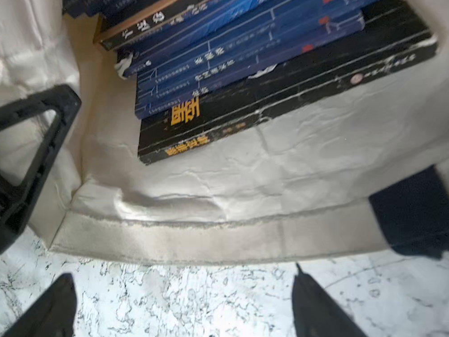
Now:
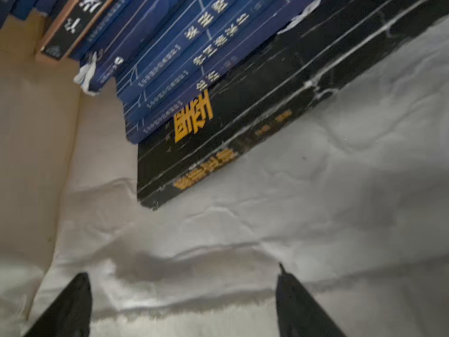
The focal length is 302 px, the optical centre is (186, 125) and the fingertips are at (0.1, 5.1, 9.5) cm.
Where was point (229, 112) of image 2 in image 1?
[210, 115]
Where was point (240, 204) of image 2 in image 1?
[204, 173]
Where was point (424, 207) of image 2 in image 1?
[298, 188]
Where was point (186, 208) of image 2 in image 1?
[170, 169]
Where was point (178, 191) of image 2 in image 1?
[167, 156]
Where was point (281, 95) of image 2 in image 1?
[241, 114]
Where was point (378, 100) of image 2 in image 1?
[291, 130]
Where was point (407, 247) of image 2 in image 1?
[285, 206]
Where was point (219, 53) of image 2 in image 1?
[211, 78]
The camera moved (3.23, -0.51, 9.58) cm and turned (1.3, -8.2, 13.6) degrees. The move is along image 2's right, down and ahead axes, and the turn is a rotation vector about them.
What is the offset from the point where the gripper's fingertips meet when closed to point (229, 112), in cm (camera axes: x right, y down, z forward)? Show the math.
Same point in image 1: (210, 115)
Lens distortion: small
With the camera's turn undone = (210, 115) rotated by (-1.3, 8.2, -13.6) degrees = (252, 111)
Disparity in x = 252 - 229 = 23 px
Pixels from centre = 252 - 186 = 66 px
Depth = (focal length * move right - pixels from centre * move ahead) / disparity = (302 * 3.23 - 66 * 9.58) / 23 = (975.46 - 632.28) / 23 = 343.18 / 23 = 14.9 cm
Right of the camera = (x - centre x) * depth / focal length = (229 - 186) * 14.9 / 302 = 2.1 cm
Down from the camera = (y - centre y) * depth / focal length = (112 - 125) * 14.9 / 302 = -0.6 cm
Offset = (right, down, depth) - fingertips = (2.1, -0.6, 14.9) - (0.1, 5.1, 9.5) = (2.0, -5.7, 5.4) cm
Is that point where the fingertips would close? no
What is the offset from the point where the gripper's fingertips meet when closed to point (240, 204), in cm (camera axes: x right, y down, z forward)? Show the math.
Same point in image 1: (204, 173)
Lens distortion: small
With the camera's turn undone = (204, 173) rotated by (-1.3, 8.2, -13.6) degrees = (260, 170)
Disparity in y = 170 - 204 = -34 px
Pixels from centre = 170 - 125 = 45 px
Depth = (focal length * move down - pixels from centre * move ahead) / disparity = (302 * (-0.51) - 45 * 9.58) / (-34) = (-154.02 - 431.1) / (-34) = -585.12 / (-34) = 17.2 cm
Right of the camera ≈ 3.1 cm
Down from the camera ≈ 4.2 cm
Offset = (right, down, depth) - fingertips = (3.1, 4.2, 17.2) - (0.1, 5.1, 9.5) = (3.0, -0.9, 7.7) cm
Is that point where the fingertips would close? no
